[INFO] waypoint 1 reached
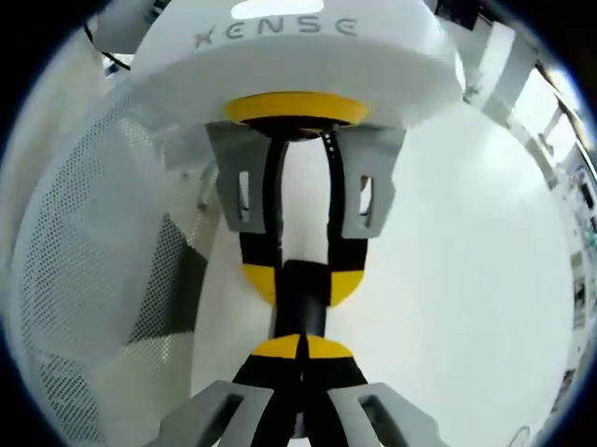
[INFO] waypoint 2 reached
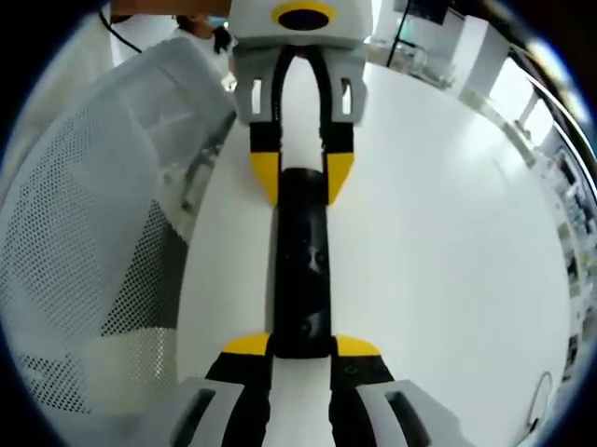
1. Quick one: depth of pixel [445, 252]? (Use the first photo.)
17.6 cm
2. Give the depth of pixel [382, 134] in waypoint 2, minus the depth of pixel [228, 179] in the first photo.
13.6 cm
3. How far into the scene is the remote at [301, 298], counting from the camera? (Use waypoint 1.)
14.3 cm
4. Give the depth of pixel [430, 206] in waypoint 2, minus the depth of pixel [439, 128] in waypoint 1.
-9.0 cm
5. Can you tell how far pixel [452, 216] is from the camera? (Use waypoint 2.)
18.1 cm
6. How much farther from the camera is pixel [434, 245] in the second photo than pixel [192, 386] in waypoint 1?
4.0 cm
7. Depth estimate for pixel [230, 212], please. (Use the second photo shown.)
16.3 cm
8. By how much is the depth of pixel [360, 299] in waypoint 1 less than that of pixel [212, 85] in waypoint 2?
2.8 cm
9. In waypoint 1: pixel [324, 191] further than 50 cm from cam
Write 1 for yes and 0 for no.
0
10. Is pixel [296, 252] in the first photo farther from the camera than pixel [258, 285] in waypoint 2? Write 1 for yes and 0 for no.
1
